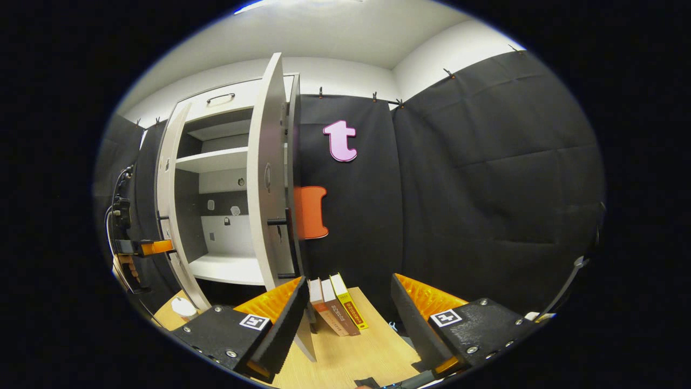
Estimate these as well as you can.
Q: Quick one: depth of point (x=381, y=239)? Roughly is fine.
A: 17 inches
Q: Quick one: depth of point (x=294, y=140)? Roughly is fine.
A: 8 inches
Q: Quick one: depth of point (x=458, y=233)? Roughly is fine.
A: 12 inches
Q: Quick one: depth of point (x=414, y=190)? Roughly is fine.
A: 17 inches
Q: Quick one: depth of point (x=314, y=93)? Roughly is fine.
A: 16 inches
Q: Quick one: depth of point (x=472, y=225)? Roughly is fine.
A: 10 inches
